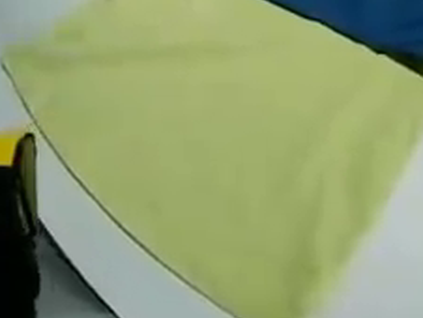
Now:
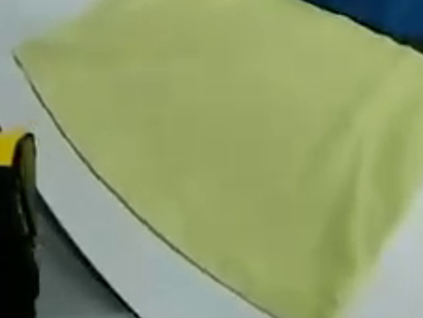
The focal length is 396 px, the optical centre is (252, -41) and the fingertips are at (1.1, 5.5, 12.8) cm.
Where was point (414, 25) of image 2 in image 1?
[391, 33]
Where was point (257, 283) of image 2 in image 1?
[226, 288]
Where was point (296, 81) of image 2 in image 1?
[271, 90]
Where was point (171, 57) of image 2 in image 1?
[150, 65]
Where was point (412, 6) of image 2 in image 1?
[390, 13]
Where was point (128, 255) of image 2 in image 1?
[107, 258]
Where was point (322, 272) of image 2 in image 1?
[288, 279]
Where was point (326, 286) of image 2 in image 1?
[291, 294]
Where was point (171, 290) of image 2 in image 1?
[147, 293]
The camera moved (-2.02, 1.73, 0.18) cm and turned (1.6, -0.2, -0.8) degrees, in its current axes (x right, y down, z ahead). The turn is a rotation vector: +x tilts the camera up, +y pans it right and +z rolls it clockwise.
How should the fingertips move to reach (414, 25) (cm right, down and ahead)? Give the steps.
Match in image 1: (391, 33)
Lens distortion: too large to triangulate
Depth ≈ 32.9 cm
Right of the camera ≈ 14.4 cm
Down from the camera ≈ 5.8 cm
From the fingertips = (right, down, depth) − fingertips = (14.4, 5.8, 32.9) − (1.1, 5.5, 12.8) = (13.3, 0.3, 20.1) cm
Between the fingers? no
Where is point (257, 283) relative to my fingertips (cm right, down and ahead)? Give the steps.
Match in image 1: (226, 288)
Lens distortion: too large to triangulate
Depth ≈ 17.2 cm
Right of the camera ≈ 0.3 cm
Down from the camera ≈ 18.7 cm
From the fingertips = (right, down, depth) − fingertips = (0.3, 18.7, 17.2) − (1.1, 5.5, 12.8) = (-0.8, 13.2, 4.4) cm
Between the fingers? no
